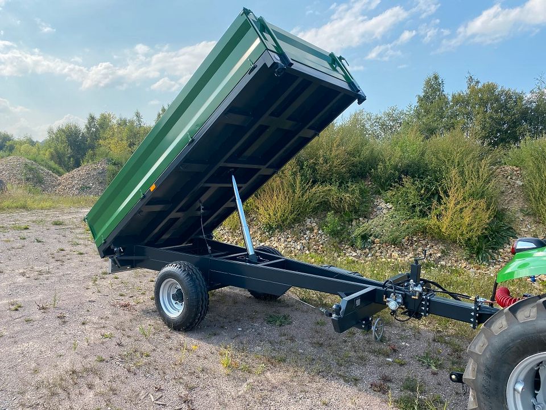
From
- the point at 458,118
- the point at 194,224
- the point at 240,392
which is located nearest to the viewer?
the point at 240,392

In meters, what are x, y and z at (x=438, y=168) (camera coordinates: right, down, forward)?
(3.78, -0.84, 9.29)

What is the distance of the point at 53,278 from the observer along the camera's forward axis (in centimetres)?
713

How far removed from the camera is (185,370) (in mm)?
3938

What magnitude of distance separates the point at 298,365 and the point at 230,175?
2515 mm

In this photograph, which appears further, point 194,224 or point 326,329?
point 194,224

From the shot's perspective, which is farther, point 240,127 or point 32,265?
point 32,265

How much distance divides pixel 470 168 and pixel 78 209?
54.4 ft

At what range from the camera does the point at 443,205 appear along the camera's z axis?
27.9ft

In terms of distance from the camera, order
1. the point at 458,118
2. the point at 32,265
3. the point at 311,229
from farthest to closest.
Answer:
the point at 458,118 > the point at 311,229 > the point at 32,265

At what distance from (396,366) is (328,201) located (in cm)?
598

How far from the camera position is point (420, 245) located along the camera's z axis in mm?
8359

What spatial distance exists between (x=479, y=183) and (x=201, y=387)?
7.21m

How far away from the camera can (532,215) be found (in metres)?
8.59

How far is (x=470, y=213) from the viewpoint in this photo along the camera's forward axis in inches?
315

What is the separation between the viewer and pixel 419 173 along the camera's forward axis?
9570mm

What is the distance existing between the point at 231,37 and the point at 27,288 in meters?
5.18

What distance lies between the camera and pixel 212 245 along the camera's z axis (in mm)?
6258

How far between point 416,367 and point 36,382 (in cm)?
358

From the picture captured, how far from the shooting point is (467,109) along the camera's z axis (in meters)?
26.0

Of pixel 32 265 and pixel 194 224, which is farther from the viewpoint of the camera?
pixel 32 265

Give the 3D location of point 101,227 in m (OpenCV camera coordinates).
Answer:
(-2.36, 0.31, 5.59)

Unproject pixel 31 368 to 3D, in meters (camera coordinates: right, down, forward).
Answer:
(-2.33, 1.57, 3.92)
